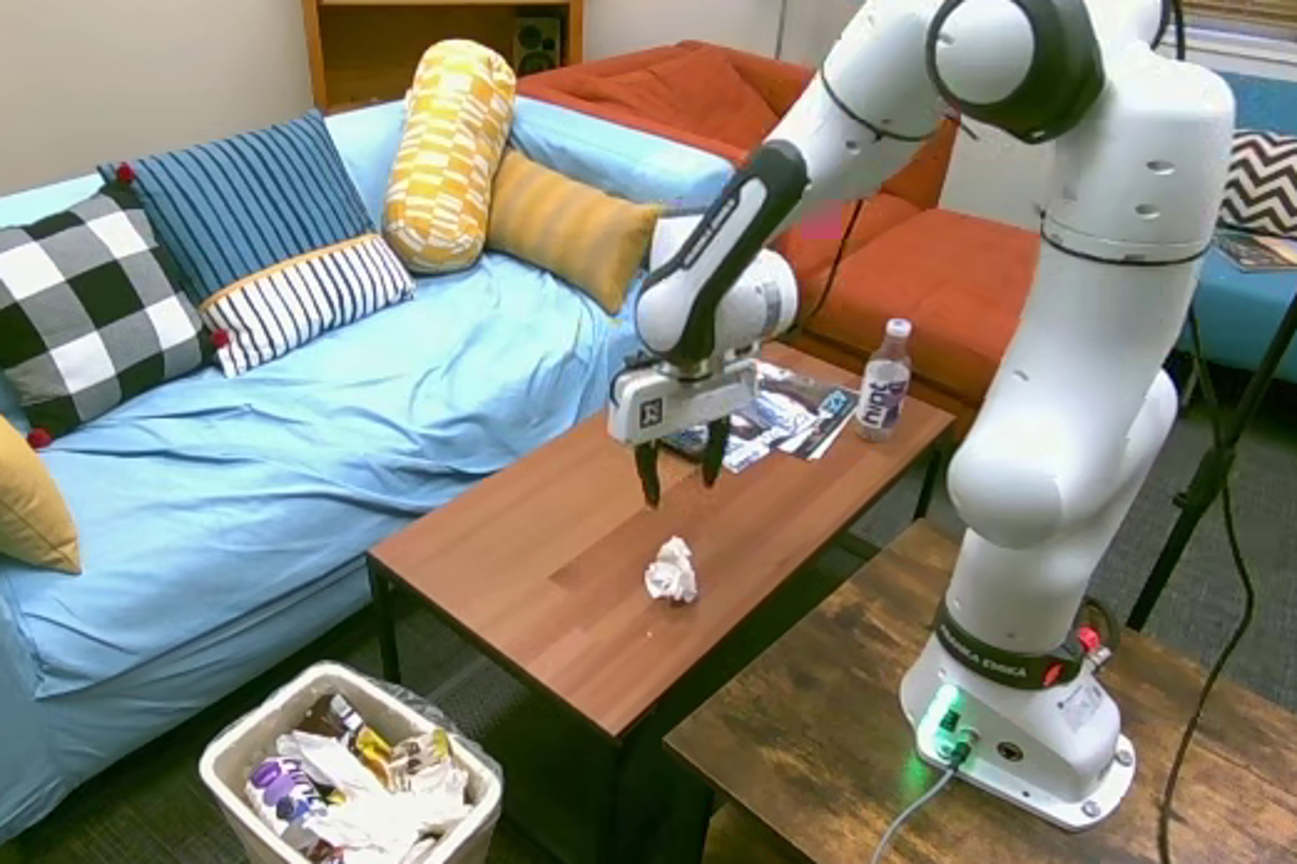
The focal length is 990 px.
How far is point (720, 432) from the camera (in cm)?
119.7
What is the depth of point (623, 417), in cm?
110.0
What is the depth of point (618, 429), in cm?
111.2
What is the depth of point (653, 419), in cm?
112.1
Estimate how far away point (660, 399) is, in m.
1.120
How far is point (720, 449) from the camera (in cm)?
120.8
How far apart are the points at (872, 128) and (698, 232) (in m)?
0.176
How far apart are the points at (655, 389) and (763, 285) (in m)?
0.184
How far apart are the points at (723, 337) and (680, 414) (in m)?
0.190
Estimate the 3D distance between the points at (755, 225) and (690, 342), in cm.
13.7
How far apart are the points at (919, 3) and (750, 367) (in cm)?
49.9
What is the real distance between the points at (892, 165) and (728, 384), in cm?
38.7
